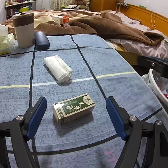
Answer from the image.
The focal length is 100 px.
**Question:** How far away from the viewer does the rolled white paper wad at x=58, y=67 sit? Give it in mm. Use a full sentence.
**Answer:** From the viewpoint of this photo, the rolled white paper wad at x=58, y=67 is 243 mm away.

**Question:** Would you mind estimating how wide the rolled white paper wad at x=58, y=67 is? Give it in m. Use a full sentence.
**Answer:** The width across the rolled white paper wad at x=58, y=67 works out to 0.044 m.

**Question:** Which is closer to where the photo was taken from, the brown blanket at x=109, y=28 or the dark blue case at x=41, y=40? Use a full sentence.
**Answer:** Of the brown blanket at x=109, y=28 and the dark blue case at x=41, y=40, the lower depth value goes to the dark blue case.

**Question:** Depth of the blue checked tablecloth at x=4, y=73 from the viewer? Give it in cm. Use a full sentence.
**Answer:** The blue checked tablecloth at x=4, y=73 appears at a camera distance of 23.7 cm.

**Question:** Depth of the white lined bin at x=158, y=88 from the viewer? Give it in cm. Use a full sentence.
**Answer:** The estimated depth of the white lined bin at x=158, y=88 from the camera is 23.6 cm.

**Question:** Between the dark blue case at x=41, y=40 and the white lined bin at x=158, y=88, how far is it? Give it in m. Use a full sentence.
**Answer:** The white lined bin at x=158, y=88 and the dark blue case at x=41, y=40 are 0.448 m apart.

